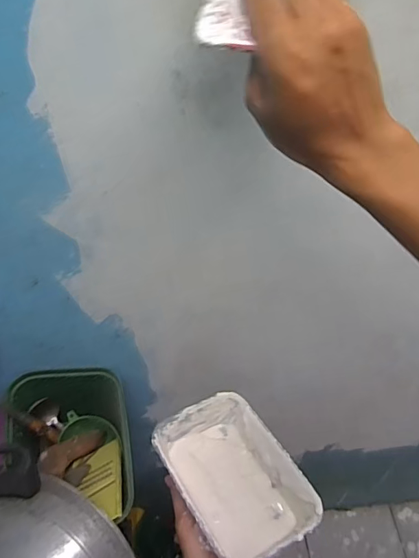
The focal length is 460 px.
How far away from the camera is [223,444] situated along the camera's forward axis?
55.3 centimetres

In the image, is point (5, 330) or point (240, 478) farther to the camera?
point (5, 330)

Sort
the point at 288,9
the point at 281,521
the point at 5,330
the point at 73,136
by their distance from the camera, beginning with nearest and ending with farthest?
the point at 288,9 → the point at 73,136 → the point at 281,521 → the point at 5,330

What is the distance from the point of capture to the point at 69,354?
0.689 m

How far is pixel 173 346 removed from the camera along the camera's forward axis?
26.78 inches

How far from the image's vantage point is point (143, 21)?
361 millimetres

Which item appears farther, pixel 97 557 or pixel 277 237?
pixel 277 237

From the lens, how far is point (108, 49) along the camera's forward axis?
0.373m

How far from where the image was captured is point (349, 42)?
9.64 inches

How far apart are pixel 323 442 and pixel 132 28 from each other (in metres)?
0.960

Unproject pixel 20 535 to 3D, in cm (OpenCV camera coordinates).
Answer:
(-21.5, 29.0, 52.3)

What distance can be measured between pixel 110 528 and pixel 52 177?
1.336 ft

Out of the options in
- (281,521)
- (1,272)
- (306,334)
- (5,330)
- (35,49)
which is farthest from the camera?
(306,334)

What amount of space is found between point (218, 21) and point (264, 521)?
1.537 ft

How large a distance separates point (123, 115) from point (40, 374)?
0.442 m

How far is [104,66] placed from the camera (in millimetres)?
382

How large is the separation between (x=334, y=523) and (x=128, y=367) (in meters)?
1.031

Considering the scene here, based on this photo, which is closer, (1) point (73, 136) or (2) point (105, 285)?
(1) point (73, 136)

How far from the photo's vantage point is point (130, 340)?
686 mm

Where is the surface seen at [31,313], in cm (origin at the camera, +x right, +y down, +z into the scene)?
(-23.6, 4.5, 60.5)

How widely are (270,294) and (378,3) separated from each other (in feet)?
1.331

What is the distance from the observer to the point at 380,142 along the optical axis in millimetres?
274

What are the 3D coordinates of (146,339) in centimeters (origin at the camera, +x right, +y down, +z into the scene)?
(-9.3, 9.0, 68.1)
